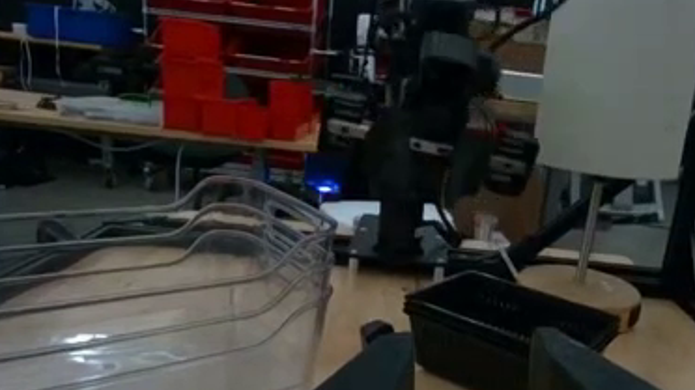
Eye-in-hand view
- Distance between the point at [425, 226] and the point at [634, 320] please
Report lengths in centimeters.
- roughly 30.4 centimetres
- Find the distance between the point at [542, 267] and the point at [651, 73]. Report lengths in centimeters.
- roughly 27.8 centimetres
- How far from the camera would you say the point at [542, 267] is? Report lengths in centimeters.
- roughly 75.0 centimetres
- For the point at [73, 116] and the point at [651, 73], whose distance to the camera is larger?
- the point at [73, 116]
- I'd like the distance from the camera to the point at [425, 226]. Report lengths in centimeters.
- roughly 82.5 centimetres
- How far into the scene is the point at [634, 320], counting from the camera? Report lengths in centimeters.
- roughly 62.8 centimetres
